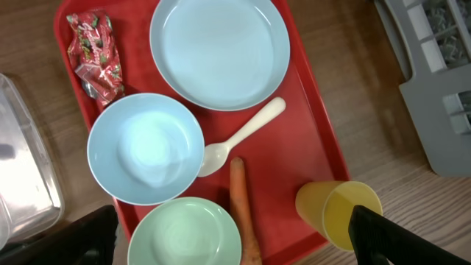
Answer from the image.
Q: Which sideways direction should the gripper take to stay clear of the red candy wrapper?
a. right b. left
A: a
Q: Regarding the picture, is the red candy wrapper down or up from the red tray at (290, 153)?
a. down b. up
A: b
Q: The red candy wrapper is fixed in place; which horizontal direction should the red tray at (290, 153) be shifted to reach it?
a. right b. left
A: b
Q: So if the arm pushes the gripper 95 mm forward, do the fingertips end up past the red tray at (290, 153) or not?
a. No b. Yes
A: a
